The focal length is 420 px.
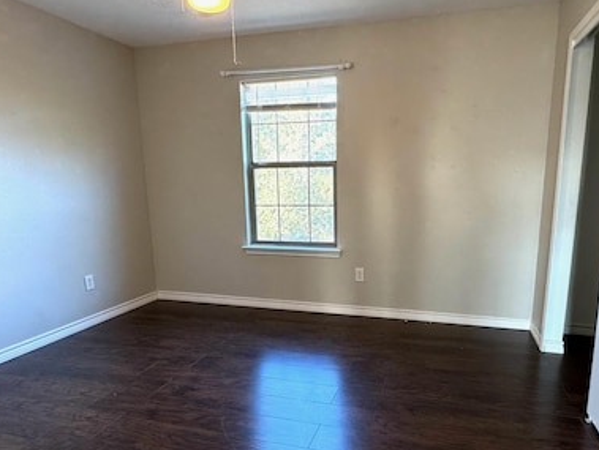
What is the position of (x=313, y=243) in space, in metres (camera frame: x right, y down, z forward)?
(0.15, 0.19, 3.81)

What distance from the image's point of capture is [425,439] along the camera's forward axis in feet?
6.01

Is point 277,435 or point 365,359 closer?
point 277,435

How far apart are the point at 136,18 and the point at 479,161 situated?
278 centimetres

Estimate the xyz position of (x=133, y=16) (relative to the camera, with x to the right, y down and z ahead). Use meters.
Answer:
(-1.18, -1.50, 3.33)

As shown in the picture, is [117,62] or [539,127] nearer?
[539,127]

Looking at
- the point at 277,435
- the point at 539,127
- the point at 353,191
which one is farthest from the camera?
the point at 353,191

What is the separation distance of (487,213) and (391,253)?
827mm

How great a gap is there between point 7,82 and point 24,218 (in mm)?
896

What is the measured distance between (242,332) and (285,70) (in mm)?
2176

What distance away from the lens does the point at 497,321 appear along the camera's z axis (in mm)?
3225

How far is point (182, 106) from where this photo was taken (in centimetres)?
399

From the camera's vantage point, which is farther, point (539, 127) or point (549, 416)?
point (539, 127)

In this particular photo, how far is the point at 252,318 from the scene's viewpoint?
3690 millimetres

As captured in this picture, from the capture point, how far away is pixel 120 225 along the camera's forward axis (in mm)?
3957

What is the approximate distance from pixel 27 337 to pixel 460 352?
3087mm

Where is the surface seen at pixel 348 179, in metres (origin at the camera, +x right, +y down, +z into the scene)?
(0.43, -0.37, 3.53)

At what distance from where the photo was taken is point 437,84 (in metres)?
3.21

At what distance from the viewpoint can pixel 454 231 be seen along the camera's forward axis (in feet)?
10.7

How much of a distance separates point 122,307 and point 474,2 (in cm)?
379

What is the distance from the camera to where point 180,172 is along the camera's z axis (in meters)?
4.09

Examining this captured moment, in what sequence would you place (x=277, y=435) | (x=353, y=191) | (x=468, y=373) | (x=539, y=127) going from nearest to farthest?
(x=277, y=435), (x=468, y=373), (x=539, y=127), (x=353, y=191)

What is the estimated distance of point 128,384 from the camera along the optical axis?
2.55 m
